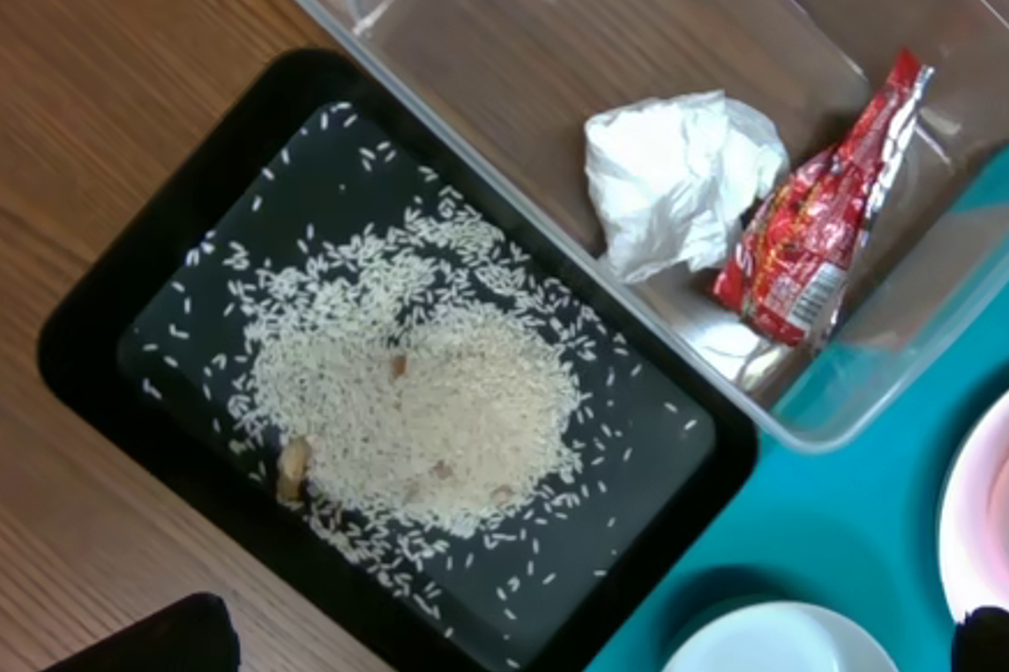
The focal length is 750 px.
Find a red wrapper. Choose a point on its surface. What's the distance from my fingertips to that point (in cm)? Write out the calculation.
Where the fingertips would meet: at (591, 637), depth ~ 9.5 cm
Red wrapper: at (783, 278), depth ~ 34.5 cm
Ahead = object depth - fingertip depth = 34.5 - 9.5 = 25.0 cm
Right of the fingertips ~ 8.6 cm
Down from the fingertips ~ -7.7 cm
Total distance = sqrt(ahead**2 + right**2 + down**2) = sqrt(25.0**2 + 8.6**2 + (-7.7)**2) = 27.5 cm
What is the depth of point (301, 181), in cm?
35.0
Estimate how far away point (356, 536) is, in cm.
35.9
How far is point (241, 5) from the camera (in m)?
0.348
